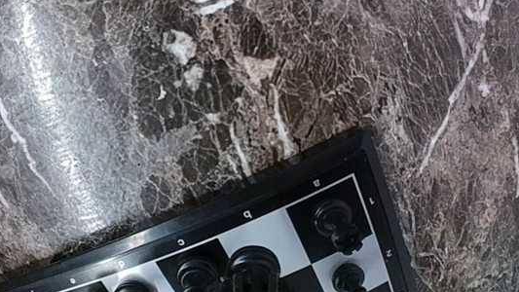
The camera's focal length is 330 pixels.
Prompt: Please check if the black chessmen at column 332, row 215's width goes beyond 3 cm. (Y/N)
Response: N

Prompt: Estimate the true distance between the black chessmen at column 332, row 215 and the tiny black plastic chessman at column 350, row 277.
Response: 3.6 cm

